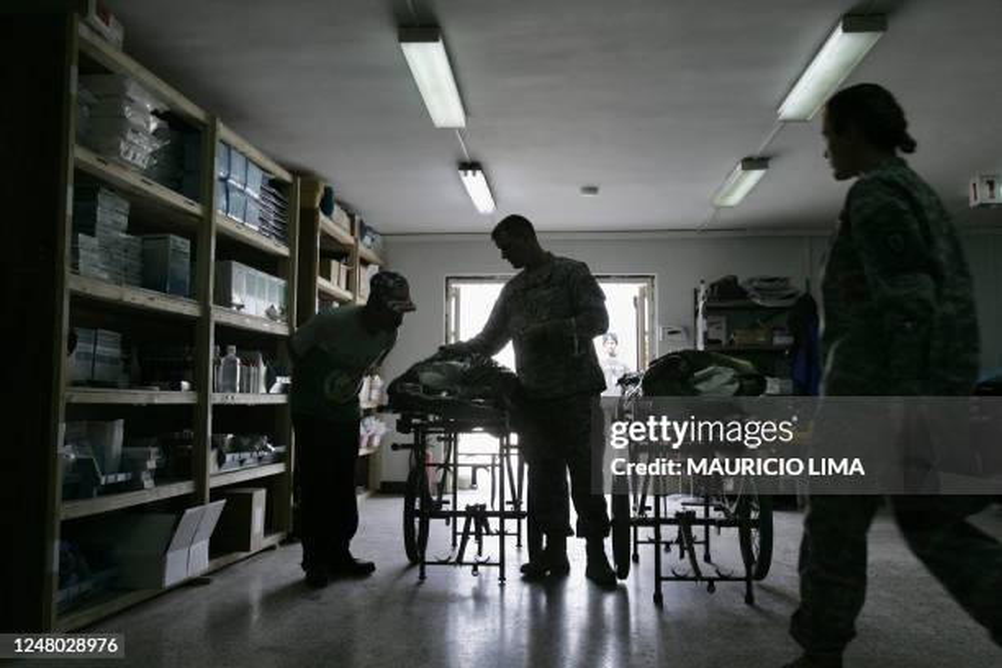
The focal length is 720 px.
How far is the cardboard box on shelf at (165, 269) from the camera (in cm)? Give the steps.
Edge pixels: (166, 233), (166, 293)
Actual size ≈ 29.5 cm
Size in the image = 293 - 233 = 60 px
Depth = focal length × actual size / size in the image = 720 × 29.5 / 60 = 354.0 cm
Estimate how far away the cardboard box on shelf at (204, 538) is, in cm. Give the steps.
Edge pixels: (214, 501), (193, 578)
Actual size ≈ 39.8 cm
Size in the image = √((214 - 193)² + (578 - 501)²) = 80 px
Depth = focal length × actual size / size in the image = 720 × 39.8 / 80 = 358.2 cm
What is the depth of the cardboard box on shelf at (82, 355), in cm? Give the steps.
Edge pixels: (85, 328), (78, 383)
Actual size ≈ 23.8 cm
Size in the image = √((85 - 78)² + (383 - 328)²) = 55 px
Depth = focal length × actual size / size in the image = 720 × 23.8 / 55 = 311.6 cm
